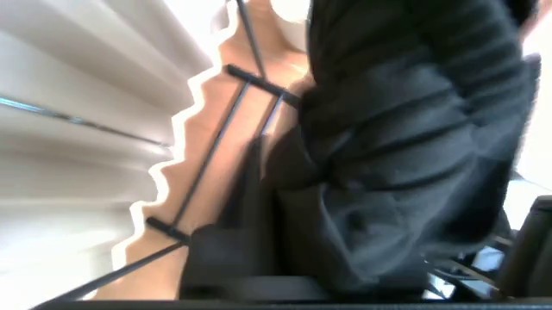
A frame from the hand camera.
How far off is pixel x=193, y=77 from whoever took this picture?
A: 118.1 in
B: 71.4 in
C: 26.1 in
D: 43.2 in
D
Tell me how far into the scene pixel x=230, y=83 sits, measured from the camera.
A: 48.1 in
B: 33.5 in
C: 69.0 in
A
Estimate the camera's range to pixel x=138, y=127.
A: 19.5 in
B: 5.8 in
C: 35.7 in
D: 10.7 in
C
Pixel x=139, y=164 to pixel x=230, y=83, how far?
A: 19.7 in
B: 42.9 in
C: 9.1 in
A
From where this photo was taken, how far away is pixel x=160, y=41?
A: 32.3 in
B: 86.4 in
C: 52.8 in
A
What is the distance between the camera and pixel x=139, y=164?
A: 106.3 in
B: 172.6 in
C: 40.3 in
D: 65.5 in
C
